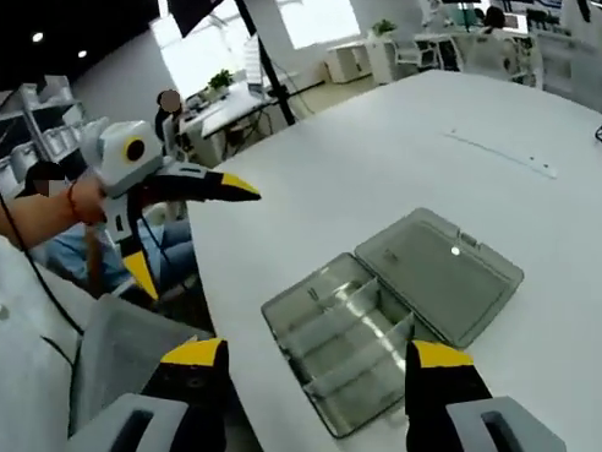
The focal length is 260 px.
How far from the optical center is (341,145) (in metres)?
0.583

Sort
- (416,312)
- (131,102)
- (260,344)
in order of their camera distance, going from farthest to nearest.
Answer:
(131,102), (260,344), (416,312)

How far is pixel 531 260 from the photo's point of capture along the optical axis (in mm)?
215

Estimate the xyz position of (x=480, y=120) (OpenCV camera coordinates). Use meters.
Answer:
(0.430, -0.259, 0.480)

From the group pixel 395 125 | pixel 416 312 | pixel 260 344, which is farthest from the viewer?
pixel 395 125

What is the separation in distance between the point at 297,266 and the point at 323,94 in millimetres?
4293

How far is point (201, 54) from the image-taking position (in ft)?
12.071

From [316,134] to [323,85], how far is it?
4.714 metres

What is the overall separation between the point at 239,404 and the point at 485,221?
38.3 cm

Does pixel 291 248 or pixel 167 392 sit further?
pixel 291 248

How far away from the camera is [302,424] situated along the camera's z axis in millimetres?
193

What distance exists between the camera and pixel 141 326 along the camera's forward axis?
0.231 m

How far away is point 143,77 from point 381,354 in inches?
207.50

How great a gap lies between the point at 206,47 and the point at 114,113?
2.095 metres

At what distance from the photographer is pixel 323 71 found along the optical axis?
4535mm

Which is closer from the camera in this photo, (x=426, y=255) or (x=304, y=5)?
(x=426, y=255)

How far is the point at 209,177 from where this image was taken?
0.902 ft

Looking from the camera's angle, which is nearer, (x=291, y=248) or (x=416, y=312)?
(x=416, y=312)

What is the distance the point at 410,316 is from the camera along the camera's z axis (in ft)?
0.630

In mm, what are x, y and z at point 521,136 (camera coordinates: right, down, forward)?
(474, -198, 383)

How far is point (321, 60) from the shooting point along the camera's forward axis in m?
4.405

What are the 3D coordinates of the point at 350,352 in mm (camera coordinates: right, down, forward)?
(48, 127, 236)

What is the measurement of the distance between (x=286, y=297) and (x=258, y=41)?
0.806 metres
